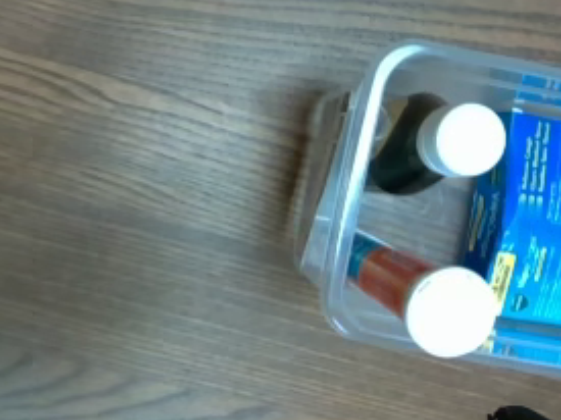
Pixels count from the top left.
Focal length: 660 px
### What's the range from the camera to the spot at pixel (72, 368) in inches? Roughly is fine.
It's roughly 14 inches from the lens.

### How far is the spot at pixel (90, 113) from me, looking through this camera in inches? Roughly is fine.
Estimated at 14 inches.

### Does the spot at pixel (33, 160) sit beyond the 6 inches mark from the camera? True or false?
True.

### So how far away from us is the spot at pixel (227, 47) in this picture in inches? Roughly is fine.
I'd estimate 14 inches.

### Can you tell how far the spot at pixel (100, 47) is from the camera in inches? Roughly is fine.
Approximately 14 inches.

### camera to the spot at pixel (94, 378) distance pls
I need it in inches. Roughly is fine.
The camera is 14 inches from the spot at pixel (94, 378).

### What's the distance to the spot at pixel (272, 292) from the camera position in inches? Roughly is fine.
15 inches.

